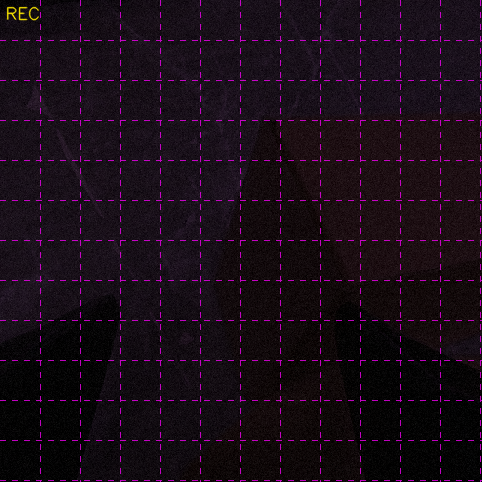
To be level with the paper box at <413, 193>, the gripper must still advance 1.1 centimeters.
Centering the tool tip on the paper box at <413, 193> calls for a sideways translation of 5.6 centimeters right.
